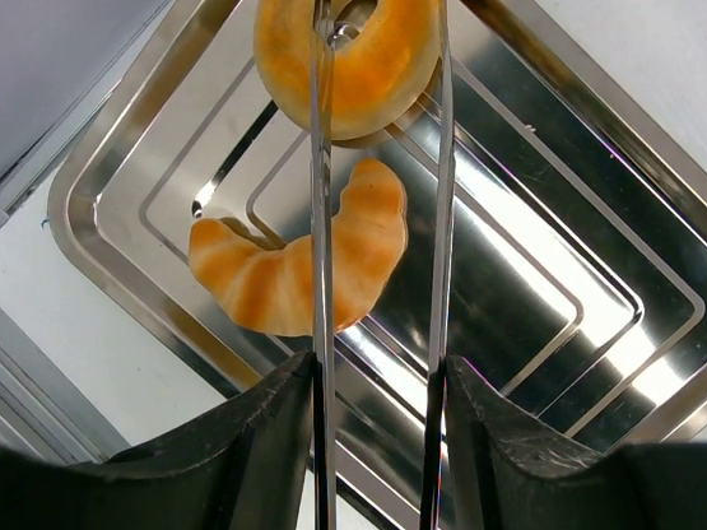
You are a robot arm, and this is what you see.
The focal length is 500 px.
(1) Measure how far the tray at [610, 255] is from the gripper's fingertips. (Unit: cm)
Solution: Approximately 16.9 centimeters.
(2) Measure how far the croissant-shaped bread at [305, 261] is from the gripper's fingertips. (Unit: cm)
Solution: Approximately 10.3 centimeters.
